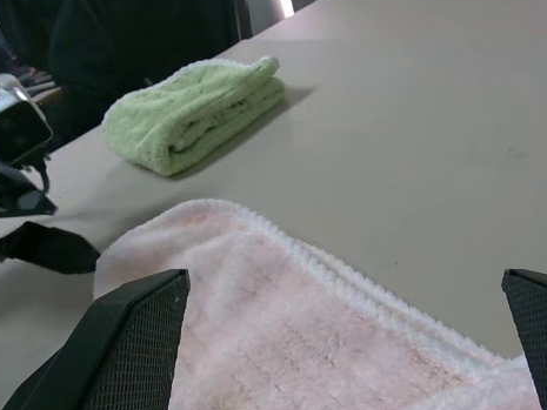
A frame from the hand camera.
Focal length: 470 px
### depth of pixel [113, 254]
~0.32 meters

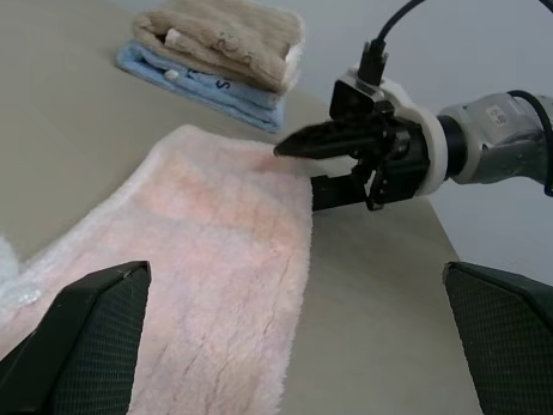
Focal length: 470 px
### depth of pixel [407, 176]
~0.31 meters

